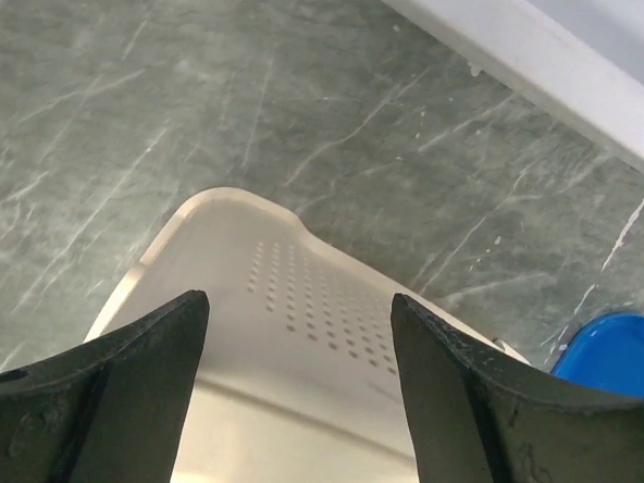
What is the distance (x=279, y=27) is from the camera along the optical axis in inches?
11.41

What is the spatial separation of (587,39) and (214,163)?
282 mm

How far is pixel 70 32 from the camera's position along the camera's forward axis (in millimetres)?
280

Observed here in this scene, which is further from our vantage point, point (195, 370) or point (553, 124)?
point (553, 124)

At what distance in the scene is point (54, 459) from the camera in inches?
2.62

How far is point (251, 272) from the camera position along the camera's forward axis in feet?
0.694

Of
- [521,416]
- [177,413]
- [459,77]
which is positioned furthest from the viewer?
[459,77]

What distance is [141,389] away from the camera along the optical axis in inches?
3.84

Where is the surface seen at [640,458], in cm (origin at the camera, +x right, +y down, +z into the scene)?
(3.4, 2.3, 4.5)

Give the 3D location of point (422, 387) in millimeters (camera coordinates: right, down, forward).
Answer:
(28, 40, 117)

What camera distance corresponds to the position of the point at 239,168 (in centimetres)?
31.5

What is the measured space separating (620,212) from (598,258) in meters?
0.041

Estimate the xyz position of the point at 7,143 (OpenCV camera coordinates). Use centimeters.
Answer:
(-22.3, -7.0, 29.7)

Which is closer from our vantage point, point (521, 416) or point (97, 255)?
point (521, 416)

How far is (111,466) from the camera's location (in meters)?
0.084

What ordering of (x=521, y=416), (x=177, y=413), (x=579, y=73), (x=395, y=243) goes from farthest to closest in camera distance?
(x=395, y=243) → (x=579, y=73) → (x=177, y=413) → (x=521, y=416)

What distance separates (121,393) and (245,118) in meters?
0.249

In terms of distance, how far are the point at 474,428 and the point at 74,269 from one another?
1.088ft

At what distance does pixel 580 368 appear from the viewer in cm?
37.8

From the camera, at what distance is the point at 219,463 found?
154mm

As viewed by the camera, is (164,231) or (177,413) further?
(164,231)

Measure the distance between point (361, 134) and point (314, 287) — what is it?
0.442 feet

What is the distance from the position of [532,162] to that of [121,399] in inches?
13.10
